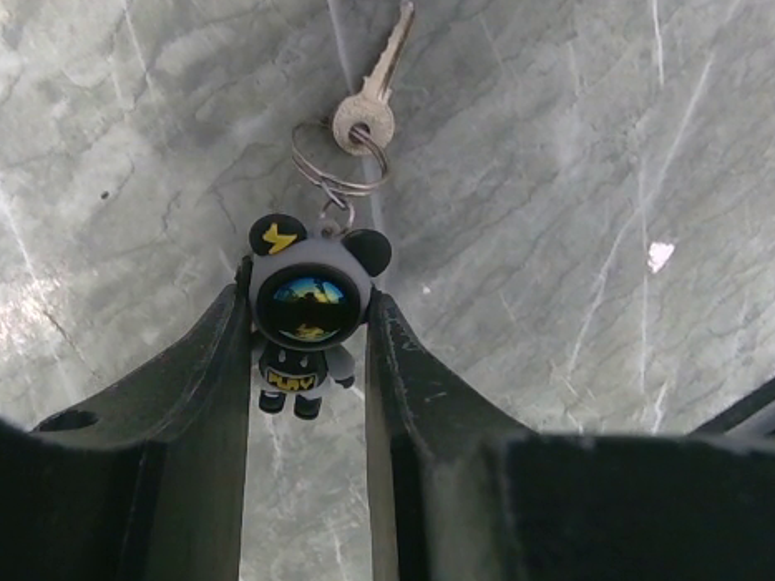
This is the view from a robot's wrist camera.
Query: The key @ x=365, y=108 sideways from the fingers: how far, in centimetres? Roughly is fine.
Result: 1 to the right
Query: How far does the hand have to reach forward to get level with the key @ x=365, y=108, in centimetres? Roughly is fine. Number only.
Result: 3
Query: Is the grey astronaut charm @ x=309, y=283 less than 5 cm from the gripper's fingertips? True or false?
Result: true
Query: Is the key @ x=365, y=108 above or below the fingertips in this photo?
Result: above
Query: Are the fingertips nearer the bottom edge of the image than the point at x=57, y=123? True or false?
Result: true
